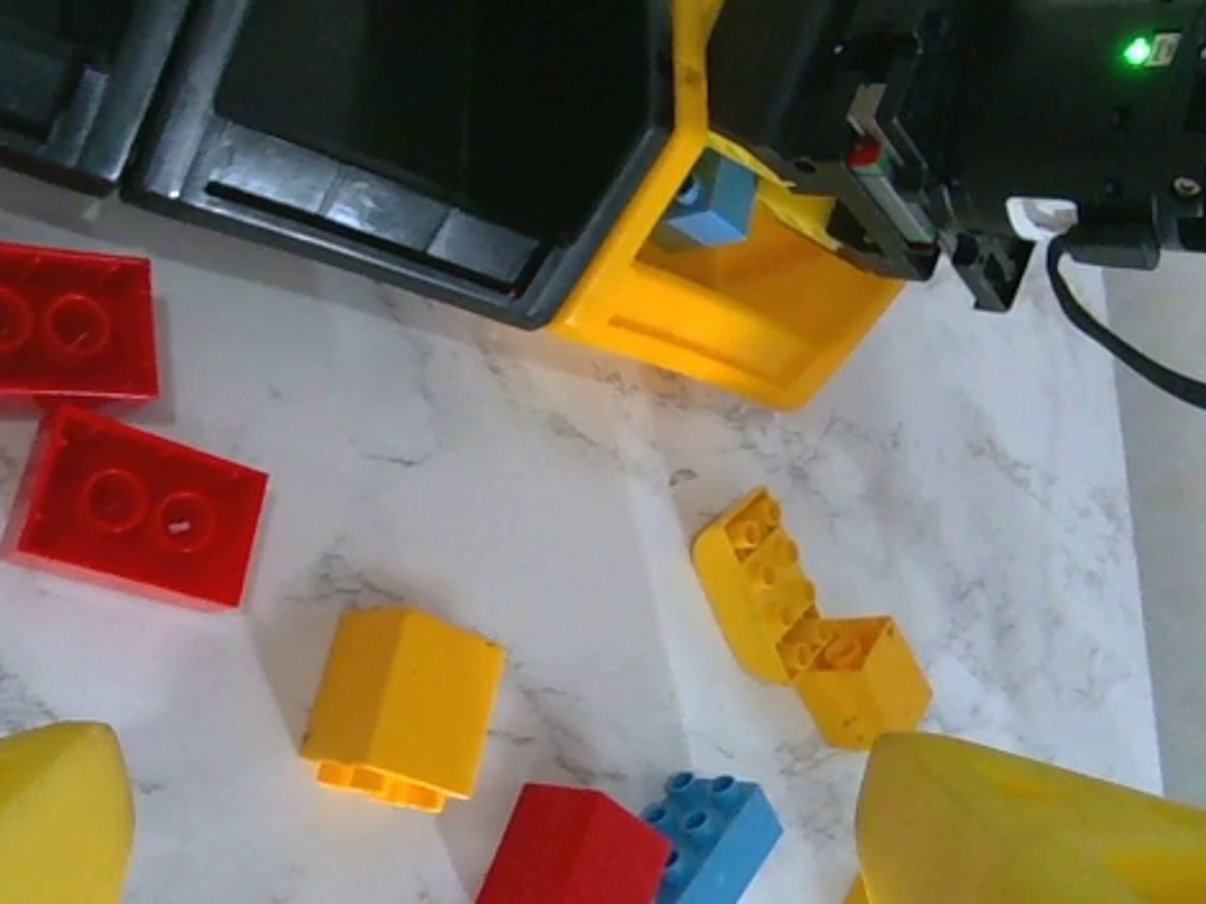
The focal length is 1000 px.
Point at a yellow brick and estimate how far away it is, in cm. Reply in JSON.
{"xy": [407, 706], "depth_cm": 23.4}
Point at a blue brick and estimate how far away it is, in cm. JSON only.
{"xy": [711, 841], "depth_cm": 29.3}
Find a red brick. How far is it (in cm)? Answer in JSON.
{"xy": [571, 879], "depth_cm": 25.5}
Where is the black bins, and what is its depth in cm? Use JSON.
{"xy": [440, 39], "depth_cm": 31.0}
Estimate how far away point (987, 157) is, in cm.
23.0
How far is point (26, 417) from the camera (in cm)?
22.1
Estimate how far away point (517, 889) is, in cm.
26.4
